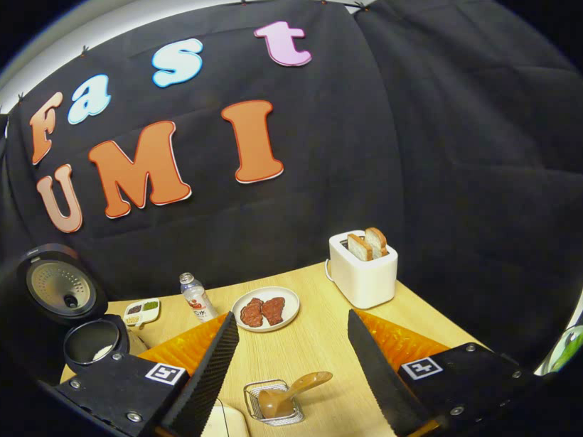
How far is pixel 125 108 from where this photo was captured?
0.542 metres

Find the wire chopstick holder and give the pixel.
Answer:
(273, 403)

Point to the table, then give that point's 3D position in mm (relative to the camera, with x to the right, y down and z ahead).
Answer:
(328,352), at (84, 342, 421)

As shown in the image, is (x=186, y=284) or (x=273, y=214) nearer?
(x=186, y=284)

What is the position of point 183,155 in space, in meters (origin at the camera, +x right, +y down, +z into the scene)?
(-0.356, -0.234, 0.659)

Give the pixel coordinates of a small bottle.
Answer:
(194,296)

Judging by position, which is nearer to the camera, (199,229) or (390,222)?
(199,229)

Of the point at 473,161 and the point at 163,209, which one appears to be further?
the point at 163,209

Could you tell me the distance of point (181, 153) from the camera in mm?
655

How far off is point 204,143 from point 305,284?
2.051 ft

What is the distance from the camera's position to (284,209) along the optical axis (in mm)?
800

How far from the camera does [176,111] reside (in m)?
0.603

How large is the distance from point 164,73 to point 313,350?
41.06 inches

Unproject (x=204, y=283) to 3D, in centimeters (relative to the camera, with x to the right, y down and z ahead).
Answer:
(-34.5, 29.7, 82.4)

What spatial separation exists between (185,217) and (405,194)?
2.761 ft

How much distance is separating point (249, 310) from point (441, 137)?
34.83 inches

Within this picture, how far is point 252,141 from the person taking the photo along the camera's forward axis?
0.701 meters

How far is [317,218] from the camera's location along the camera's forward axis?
0.839 meters

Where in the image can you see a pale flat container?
(223, 429)

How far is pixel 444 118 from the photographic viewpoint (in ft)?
1.820

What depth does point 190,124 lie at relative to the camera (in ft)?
2.073

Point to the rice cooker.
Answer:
(95, 341)

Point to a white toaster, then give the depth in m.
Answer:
(362,271), 0.492 m
